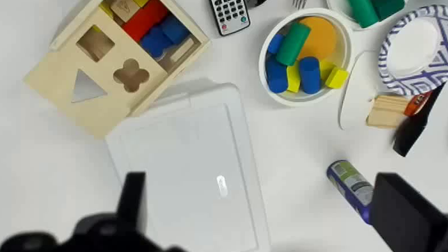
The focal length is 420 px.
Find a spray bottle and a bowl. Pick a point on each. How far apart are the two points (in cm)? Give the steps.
Spray bottle: at (350, 185), depth ≈ 74.6 cm
Bowl: at (413, 48), depth ≈ 72.1 cm
Offset across the image ≈ 25.8 cm
Depth offset = 74.6 - 72.1 = 2.5 cm
Straight-line distance = √(offset across the image² + depth offset²) = √(25.8² + 2.5²) = 25.9 cm
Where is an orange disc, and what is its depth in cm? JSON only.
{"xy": [322, 36], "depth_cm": 64.2}
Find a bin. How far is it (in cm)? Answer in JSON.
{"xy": [199, 180], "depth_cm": 65.2}
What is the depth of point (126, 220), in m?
0.124
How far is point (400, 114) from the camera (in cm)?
77.8
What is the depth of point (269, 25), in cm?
67.3
